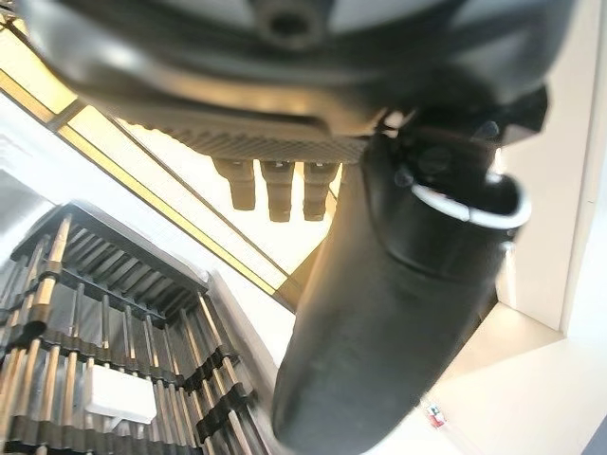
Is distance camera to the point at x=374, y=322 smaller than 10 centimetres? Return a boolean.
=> True
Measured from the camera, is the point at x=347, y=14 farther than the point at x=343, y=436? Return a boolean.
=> False
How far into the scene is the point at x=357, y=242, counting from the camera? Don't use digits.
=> Six centimetres
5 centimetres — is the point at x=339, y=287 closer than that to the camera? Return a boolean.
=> False
